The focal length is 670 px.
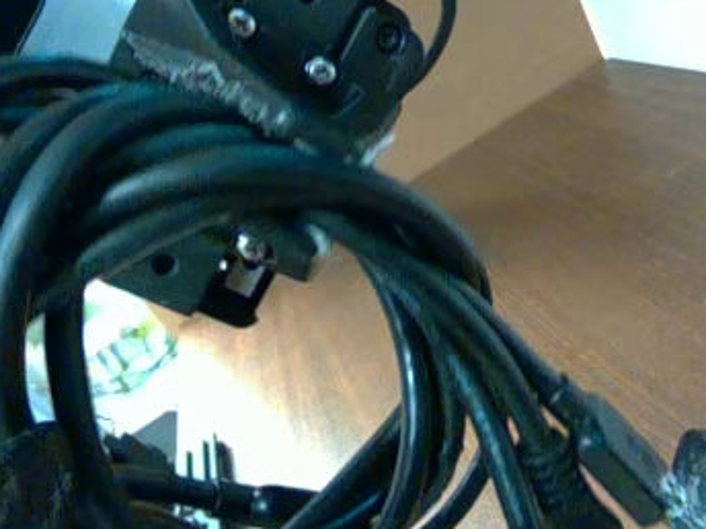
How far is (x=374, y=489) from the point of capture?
0.139m

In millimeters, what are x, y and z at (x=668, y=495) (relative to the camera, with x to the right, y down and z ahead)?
(46, 33, 97)

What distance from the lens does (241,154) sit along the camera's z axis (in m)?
0.096

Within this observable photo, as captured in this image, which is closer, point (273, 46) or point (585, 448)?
point (585, 448)

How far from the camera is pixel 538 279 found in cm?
67.8

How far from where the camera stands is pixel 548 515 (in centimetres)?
12.1

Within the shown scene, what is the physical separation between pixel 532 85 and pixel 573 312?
54.7 centimetres

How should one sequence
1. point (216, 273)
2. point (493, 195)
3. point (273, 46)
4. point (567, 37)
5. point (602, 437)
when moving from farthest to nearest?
point (567, 37) > point (493, 195) > point (216, 273) > point (273, 46) > point (602, 437)

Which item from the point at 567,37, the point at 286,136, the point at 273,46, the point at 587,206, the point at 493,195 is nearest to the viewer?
the point at 286,136

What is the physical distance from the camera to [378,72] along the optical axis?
0.570 feet

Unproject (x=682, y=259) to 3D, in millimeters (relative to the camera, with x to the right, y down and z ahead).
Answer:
(298, -5, 594)

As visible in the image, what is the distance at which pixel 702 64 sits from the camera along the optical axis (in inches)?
33.05

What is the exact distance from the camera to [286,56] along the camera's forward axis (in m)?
0.160

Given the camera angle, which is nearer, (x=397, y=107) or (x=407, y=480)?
(x=407, y=480)

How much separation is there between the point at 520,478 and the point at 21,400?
82mm

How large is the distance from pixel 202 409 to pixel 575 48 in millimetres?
777

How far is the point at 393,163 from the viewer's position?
103.5 centimetres

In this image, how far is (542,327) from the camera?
2.026ft

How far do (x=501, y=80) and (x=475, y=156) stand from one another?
13.5 centimetres

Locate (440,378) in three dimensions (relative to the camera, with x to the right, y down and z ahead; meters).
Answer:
(0.017, 0.022, 0.128)

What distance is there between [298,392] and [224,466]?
0.107 meters

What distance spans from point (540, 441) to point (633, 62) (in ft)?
3.312
